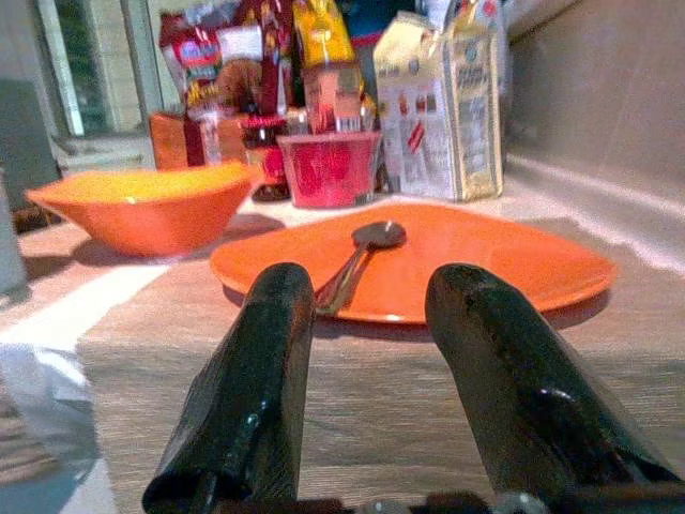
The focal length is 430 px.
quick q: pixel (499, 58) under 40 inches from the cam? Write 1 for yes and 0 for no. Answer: 1
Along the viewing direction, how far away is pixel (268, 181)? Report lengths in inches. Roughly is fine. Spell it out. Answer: twenty-two inches
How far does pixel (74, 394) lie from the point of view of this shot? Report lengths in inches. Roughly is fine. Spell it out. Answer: eight inches
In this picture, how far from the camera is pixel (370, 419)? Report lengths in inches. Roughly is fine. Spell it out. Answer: eight inches
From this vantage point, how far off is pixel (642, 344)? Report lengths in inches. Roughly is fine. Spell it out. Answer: seven inches
